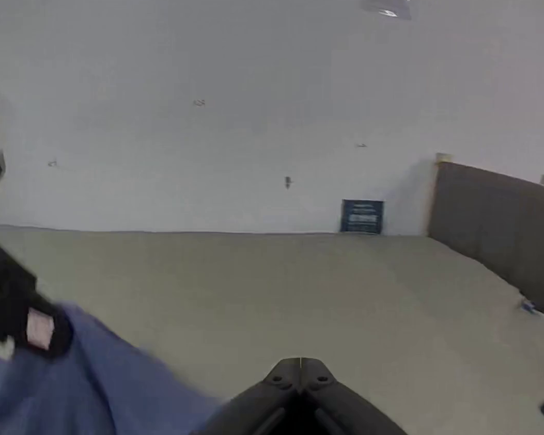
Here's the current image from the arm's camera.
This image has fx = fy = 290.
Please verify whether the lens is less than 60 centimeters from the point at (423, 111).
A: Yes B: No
B
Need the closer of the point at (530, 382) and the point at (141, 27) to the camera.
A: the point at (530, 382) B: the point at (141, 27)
A
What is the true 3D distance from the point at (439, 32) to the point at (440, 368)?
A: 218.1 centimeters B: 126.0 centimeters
B
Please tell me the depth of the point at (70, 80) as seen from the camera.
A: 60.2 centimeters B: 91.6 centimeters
B
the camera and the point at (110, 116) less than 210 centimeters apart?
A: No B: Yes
B
